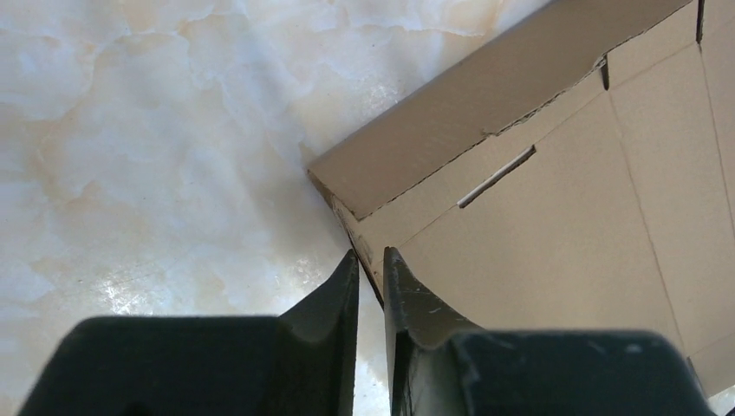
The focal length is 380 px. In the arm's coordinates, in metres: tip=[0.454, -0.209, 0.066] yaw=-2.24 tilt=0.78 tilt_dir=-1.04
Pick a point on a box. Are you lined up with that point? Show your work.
Box: pixel (539, 177)
Going straight down, the gripper lands at: (345, 233)
Error right in the image ≈ 0.125 m
Error up in the image ≈ 0.025 m
Image right, in the arm's axes = (cos(yaw), sin(yaw)) = (cos(-2.24), sin(-2.24)) = (-0.620, -0.784)
Image up, in the arm's axes = (-sin(yaw), cos(yaw)) = (0.784, -0.620)
Move = error right × image right + error up × image up = 0.125 × (-0.620, -0.784) + 0.025 × (0.784, -0.620) = (-0.058, -0.114) m
Target = tip + move = (0.454, -0.209) + (-0.058, -0.114) = (0.396, -0.323) m
Length of the move = √((-0.058)² + (-0.114)²) = 0.128 m
Lined up (within 0.02 m)? 0.128 ≥ 0.02, so no
